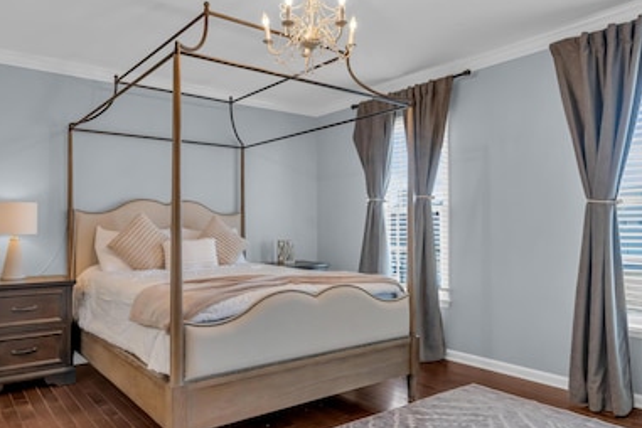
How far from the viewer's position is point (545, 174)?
4020mm

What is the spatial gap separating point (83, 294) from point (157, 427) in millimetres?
1466

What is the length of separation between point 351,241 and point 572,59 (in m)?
2.80

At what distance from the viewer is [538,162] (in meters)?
4.06

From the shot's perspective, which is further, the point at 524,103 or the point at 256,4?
the point at 524,103

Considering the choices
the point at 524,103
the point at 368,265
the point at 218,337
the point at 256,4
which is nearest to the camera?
the point at 218,337

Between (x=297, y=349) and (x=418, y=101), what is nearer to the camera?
(x=297, y=349)

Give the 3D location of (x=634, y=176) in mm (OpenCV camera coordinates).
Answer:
(2108, -252, 3565)

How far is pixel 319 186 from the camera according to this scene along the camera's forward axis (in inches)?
241

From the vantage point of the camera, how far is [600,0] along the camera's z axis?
344 cm

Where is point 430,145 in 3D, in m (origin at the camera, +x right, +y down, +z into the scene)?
(0.98, -0.62, 4.69)

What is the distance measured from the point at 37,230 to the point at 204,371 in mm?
2463

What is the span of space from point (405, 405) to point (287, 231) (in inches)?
111

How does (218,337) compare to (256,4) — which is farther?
(256,4)

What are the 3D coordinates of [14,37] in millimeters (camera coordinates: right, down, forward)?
(-2320, -1327, 3723)

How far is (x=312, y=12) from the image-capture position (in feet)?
9.16

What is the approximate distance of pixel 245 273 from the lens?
3821 millimetres

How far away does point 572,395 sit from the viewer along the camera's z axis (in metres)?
3.56

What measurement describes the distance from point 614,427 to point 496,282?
1426mm

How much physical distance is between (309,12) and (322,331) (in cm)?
185

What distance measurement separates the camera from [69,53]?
408 centimetres

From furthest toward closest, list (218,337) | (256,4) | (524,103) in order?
(524,103), (256,4), (218,337)

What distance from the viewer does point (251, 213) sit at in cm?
556
